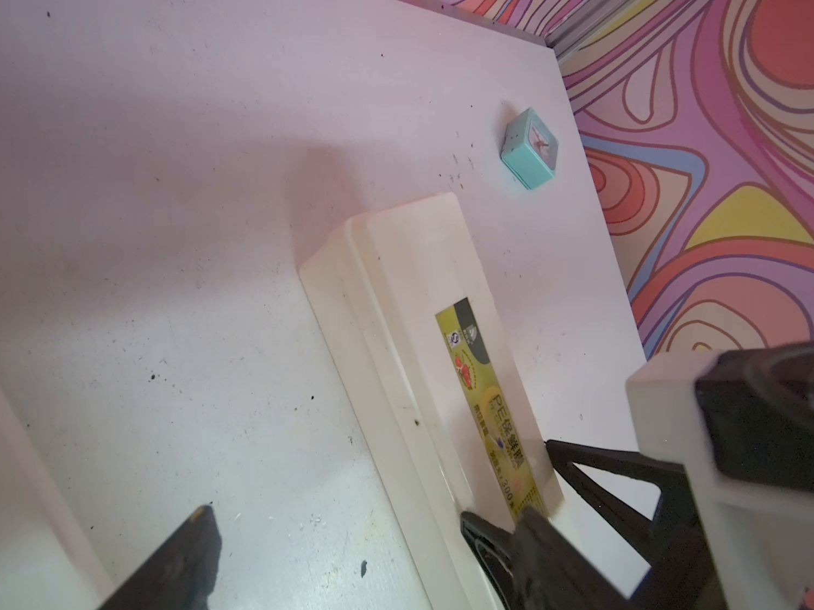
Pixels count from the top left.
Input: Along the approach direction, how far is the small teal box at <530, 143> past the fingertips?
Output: 37.2 cm
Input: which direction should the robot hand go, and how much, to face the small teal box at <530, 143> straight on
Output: 18.6 cm to the right / 7.0 cm up
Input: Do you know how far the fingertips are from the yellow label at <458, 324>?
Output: 14.2 cm
